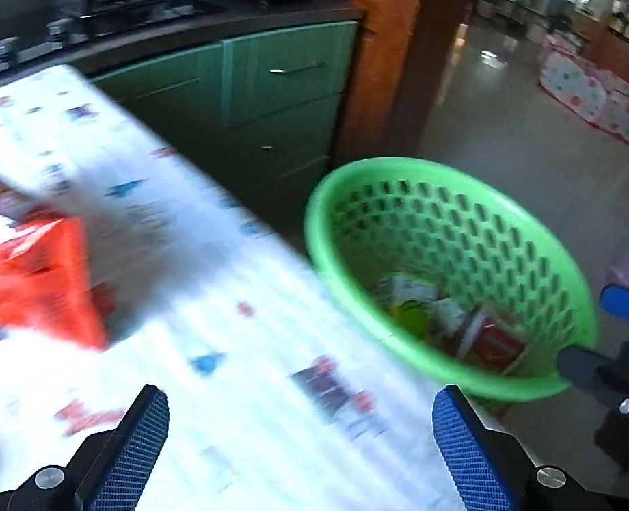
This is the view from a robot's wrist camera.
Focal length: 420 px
farther of the spot at pixel column 262, row 4 and the spot at pixel column 379, row 87 = the spot at pixel column 379, row 87
the spot at pixel column 452, row 164 observed depth = 194.5 cm
the spot at pixel column 315, row 221 camera range = 31.4 cm
depth to the spot at pixel column 442, row 397 = 11.2 cm
